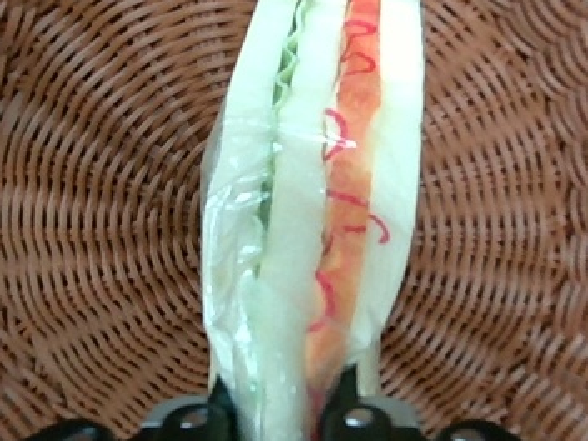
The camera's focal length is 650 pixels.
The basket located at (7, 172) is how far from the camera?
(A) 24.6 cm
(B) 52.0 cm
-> (A)
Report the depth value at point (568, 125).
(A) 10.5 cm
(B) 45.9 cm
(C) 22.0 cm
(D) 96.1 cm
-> (C)
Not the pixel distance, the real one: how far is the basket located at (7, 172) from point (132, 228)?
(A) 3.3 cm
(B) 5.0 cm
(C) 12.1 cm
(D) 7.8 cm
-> (B)
